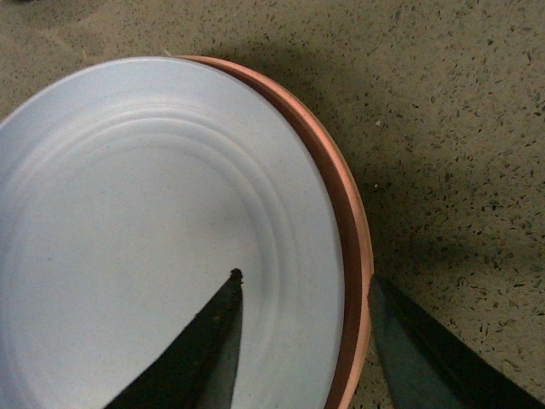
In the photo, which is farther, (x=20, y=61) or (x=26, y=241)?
(x=20, y=61)

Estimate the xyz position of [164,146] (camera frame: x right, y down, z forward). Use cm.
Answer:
(-5.6, -3.2, 17.5)

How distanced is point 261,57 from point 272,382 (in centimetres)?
16.5

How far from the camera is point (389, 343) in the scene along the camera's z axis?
84 mm

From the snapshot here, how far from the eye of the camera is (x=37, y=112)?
17.7 cm

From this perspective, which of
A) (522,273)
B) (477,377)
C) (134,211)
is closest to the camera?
(477,377)

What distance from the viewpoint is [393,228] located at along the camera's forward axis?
5.92 inches

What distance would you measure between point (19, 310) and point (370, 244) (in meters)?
0.189

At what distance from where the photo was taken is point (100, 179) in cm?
18.6

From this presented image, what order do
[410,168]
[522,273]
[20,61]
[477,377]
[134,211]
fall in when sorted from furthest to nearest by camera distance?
[20,61]
[134,211]
[410,168]
[522,273]
[477,377]

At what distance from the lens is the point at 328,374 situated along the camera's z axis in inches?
4.50

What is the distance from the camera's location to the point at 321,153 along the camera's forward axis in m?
0.132

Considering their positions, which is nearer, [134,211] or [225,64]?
[225,64]

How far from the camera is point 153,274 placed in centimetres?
16.5

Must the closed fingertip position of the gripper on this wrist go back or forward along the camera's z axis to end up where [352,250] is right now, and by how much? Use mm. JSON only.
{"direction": "forward", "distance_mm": 23}

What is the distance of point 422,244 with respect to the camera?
0.145m

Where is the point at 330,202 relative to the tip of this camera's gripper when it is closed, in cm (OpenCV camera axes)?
(1.4, -2.5, 2.5)

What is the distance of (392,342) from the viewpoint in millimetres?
83

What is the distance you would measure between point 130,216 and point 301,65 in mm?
121

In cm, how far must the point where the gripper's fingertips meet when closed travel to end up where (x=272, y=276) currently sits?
4.5

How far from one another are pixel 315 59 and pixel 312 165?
0.081 meters

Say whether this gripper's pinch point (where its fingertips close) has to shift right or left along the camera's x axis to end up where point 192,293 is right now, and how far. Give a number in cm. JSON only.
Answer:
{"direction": "left", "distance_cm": 4.5}

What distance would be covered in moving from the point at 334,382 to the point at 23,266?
17.8cm

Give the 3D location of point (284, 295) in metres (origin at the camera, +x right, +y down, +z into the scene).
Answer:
(0.005, 0.035, 0.139)

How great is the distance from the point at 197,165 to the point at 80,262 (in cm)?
8.4

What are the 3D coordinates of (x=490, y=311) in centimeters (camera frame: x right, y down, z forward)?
(8.6, 4.1, 13.3)

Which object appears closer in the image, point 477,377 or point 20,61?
point 477,377
